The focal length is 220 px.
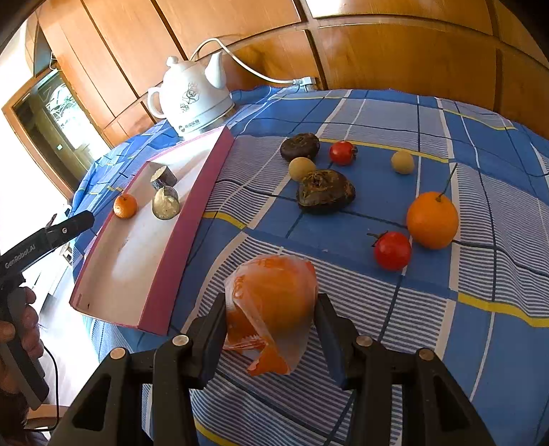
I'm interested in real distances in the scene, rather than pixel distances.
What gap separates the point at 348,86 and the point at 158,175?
412mm

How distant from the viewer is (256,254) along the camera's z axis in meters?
0.17

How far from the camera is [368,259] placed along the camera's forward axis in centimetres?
14.5

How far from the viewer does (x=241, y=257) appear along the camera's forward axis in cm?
17.1

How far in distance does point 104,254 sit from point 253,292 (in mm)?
291

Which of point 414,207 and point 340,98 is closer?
point 414,207

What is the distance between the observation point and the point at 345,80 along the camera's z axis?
1.247 feet

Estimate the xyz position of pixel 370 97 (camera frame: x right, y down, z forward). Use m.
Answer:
(0.169, -0.225, 0.315)

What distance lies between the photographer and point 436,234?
0.386ft

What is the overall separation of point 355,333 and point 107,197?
0.53 m

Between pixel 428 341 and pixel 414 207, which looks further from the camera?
pixel 414 207

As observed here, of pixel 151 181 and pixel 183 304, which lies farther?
pixel 151 181

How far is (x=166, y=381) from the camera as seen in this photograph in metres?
0.05

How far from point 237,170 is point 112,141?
1482 mm

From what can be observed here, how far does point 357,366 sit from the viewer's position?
0.203 feet

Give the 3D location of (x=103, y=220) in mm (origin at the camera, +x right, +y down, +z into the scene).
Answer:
(-348, -13, 348)

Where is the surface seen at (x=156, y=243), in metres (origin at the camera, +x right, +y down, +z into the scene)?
(-0.135, 0.021, 0.225)

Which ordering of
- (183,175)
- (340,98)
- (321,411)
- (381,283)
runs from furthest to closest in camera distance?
(340,98) → (183,175) → (381,283) → (321,411)

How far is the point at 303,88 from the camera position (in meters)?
0.42

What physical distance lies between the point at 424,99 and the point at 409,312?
1.197ft

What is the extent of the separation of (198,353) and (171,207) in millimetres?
201

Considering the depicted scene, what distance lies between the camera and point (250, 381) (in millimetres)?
107

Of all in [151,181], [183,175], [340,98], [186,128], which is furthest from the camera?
[186,128]
